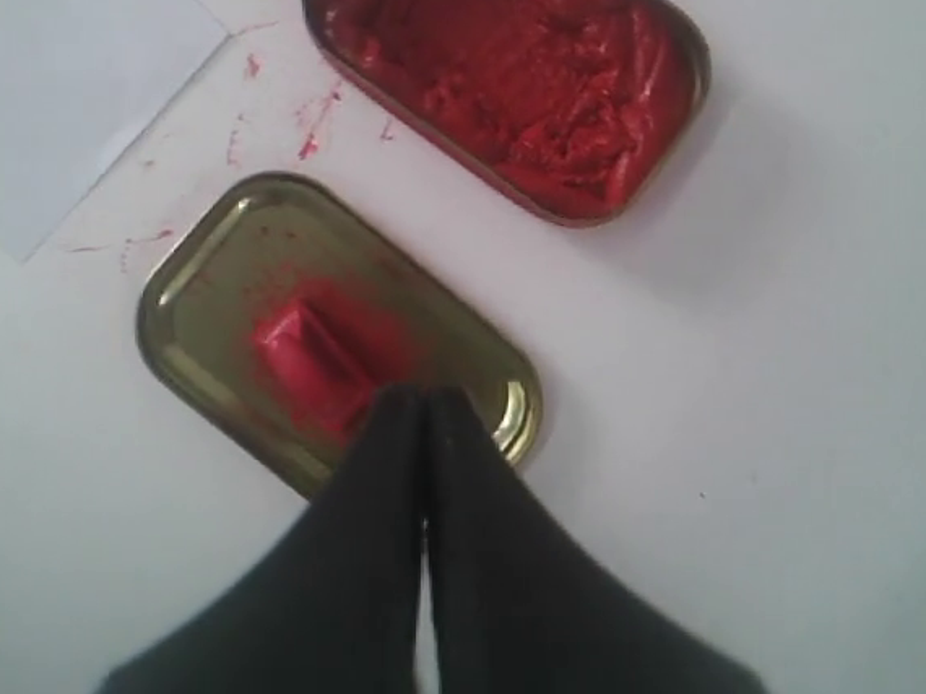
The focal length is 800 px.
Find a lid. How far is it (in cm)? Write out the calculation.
Position in the image: (212, 306)
Opposite edges: (260, 462), (419, 265)
Apparent span = sqrt((419 - 260)**2 + (462 - 265)**2) = 253 px
Physical span ~ 8.7 cm
Distance = focal length * physical span / apparent span = 800 * 8.7 / 253 = 27.5 cm
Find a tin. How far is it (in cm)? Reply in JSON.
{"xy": [510, 60], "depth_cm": 28.2}
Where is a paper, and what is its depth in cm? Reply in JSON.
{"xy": [33, 60], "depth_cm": 27.4}
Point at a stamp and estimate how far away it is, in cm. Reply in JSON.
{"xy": [309, 350], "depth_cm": 25.3}
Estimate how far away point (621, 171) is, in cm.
27.5
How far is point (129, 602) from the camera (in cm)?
27.5
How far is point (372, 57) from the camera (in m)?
0.265
